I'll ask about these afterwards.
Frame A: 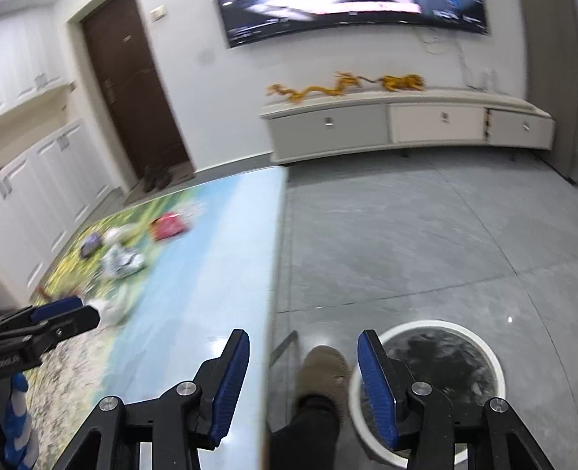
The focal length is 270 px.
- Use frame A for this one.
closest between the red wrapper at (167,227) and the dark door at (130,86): the red wrapper
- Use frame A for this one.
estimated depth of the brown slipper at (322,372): 56.4 centimetres
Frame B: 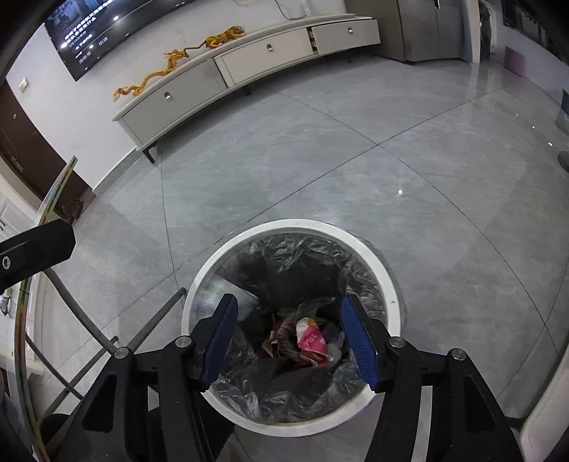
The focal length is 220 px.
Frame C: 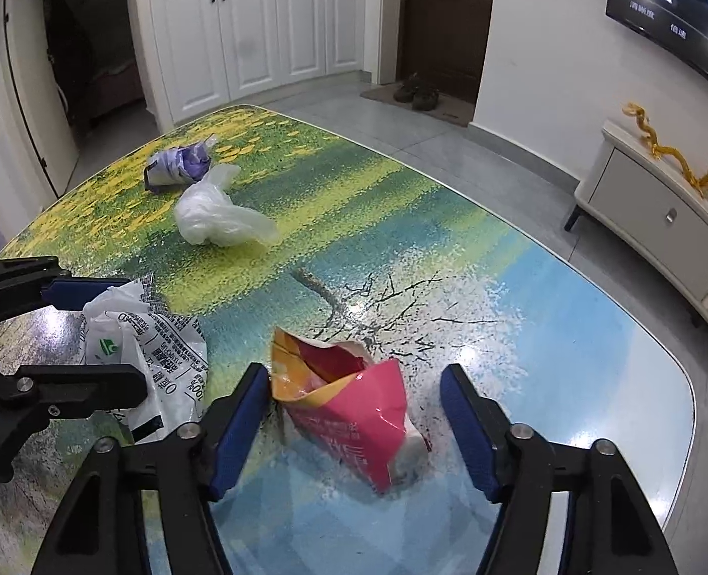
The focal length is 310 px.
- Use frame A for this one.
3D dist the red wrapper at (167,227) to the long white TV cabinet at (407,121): 130.5 centimetres
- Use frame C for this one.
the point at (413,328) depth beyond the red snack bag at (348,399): 5.3 centimetres
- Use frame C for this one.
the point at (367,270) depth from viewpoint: 16.6 centimetres
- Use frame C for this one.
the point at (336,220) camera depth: 19.1 centimetres
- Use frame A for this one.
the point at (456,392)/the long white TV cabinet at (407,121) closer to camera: the point at (456,392)
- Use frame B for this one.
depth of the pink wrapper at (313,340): 27.0 centimetres
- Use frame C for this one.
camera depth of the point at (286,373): 11.1 centimetres
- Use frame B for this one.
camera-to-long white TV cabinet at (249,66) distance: 101.3 centimetres
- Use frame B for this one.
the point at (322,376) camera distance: 19.7 centimetres
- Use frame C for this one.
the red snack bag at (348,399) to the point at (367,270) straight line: 8.7 centimetres
